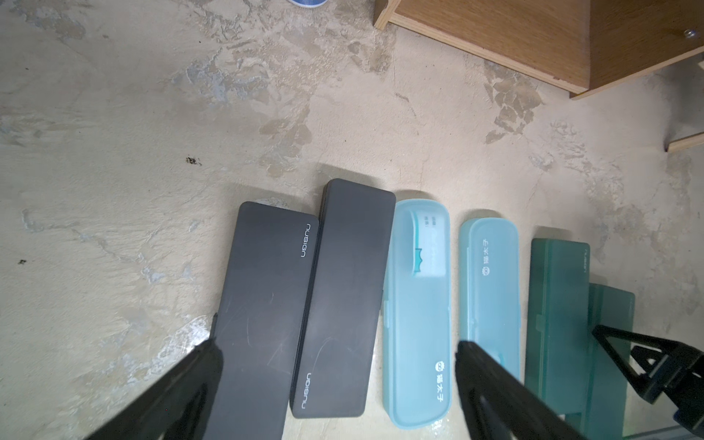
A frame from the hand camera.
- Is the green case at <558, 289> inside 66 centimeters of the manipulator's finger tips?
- Yes.
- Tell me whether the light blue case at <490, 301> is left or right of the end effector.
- Right.
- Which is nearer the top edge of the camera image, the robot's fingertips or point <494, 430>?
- The robot's fingertips.
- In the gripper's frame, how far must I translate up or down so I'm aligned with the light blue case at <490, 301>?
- 12.1 centimeters down.
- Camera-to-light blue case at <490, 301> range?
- Approx. 27.9 centimeters.
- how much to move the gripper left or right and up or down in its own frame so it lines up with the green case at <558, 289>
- 26.5 centimeters right / 12.4 centimeters down.
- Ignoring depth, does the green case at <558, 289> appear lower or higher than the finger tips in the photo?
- Higher.
